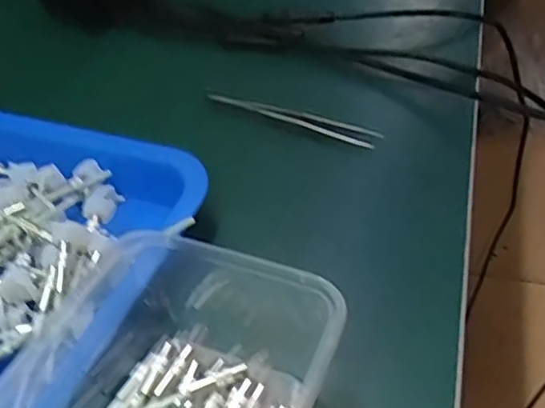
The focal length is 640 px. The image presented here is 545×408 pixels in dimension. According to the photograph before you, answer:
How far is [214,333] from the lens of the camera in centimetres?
33.3

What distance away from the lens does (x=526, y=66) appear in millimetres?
1365

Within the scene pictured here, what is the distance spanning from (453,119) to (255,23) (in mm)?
183

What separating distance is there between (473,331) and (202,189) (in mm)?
956

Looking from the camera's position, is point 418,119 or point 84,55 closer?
point 418,119

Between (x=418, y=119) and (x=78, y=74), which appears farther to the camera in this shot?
(x=78, y=74)

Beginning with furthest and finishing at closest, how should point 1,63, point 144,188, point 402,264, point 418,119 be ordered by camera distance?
point 1,63 → point 402,264 → point 418,119 → point 144,188

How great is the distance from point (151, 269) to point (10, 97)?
1.288 ft

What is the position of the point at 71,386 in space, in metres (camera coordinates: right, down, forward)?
(-0.095, 0.087, 0.303)

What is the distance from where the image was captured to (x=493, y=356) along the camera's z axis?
1152 millimetres

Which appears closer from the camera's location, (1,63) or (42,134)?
(42,134)

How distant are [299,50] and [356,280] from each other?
22.2 cm

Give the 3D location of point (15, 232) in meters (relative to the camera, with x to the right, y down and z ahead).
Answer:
(-0.141, 0.016, 0.353)

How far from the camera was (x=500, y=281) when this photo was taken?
49.08 inches

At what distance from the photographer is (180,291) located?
1.107 ft

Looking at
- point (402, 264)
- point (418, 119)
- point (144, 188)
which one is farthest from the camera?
point (402, 264)

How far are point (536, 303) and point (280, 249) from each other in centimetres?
80.8

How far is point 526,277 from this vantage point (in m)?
1.241

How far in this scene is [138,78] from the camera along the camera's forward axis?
57.2 cm

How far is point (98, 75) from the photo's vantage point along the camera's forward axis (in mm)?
592

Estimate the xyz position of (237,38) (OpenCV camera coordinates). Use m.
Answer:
(-0.028, -0.132, 0.508)

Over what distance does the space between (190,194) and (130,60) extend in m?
0.248

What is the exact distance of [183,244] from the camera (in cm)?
29.1
